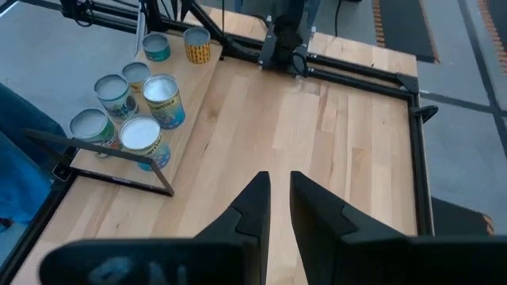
[request] Please work out how wide the orange-and-yellow patterned can at (196, 35) is.
(A) 5.7 cm
(B) 27.3 cm
(C) 16.2 cm
(D) 9.6 cm
[reply] (A)
[request] i need the depth for the orange-and-yellow patterned can at (196, 35)
(A) 31.5 cm
(B) 60.9 cm
[reply] (B)
[request] Give an estimate of the overall length of the orange-and-yellow patterned can at (196, 35).
(A) 38.4 cm
(B) 4.0 cm
(C) 8.5 cm
(D) 18.1 cm
[reply] (C)
